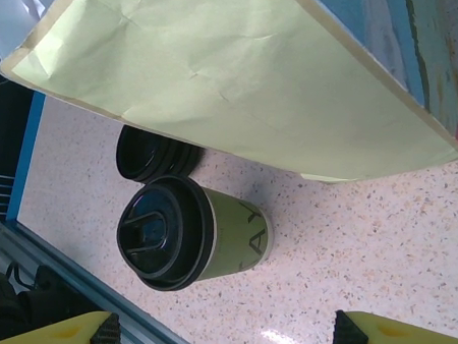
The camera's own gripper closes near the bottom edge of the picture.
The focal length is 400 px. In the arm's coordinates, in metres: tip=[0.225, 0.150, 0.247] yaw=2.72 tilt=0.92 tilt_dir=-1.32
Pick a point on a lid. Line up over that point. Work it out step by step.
Lid: at (165, 229)
Where the gripper would land: (447, 287)
Gap right in the image ≈ -0.154 m
Gap up in the image ≈ 0.043 m
Image right, in the arm's axes = (cos(yaw), sin(yaw)) = (cos(2.72), sin(2.72)) = (-0.912, 0.409)
Image up, in the arm's axes = (-sin(yaw), cos(yaw)) = (-0.409, -0.912)
Move = gap right · image right + gap up · image up = -0.154 · (-0.912, 0.409) + 0.043 · (-0.409, -0.912) = (0.123, -0.102) m
Target = tip + move = (0.225, 0.150) + (0.123, -0.102) = (0.348, 0.048) m
Distance to move = √(0.123² + (-0.102)²) = 0.160 m
Lined up already (within 0.02 m)? 0.160 ≥ 0.02, so no
